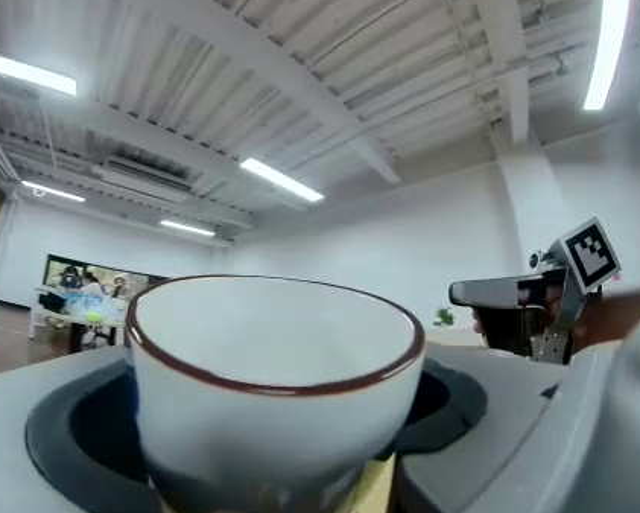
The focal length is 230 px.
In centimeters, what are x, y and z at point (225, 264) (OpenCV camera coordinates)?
(-237.8, 23.6, 556.5)

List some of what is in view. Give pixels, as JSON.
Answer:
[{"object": "white brown-rimmed ceramic cup", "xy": [271, 369]}]

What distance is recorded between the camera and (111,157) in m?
2.163

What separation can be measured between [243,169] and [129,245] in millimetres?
3084

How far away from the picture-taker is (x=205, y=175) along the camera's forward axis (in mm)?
3264

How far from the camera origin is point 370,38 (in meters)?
1.320

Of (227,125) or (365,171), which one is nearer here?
(227,125)

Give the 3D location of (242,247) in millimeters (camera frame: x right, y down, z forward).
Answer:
(-1805, -191, 5200)

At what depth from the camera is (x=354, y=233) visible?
3.438 metres

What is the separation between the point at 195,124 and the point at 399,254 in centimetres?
295.7

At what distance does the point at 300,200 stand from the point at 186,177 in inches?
79.39

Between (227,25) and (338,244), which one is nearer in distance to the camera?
(227,25)

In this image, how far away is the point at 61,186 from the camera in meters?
2.449

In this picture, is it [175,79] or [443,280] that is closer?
[175,79]

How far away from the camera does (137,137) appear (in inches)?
72.36

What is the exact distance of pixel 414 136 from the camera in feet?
8.152

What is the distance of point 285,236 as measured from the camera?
4.357 meters

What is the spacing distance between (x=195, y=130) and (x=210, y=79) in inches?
31.72
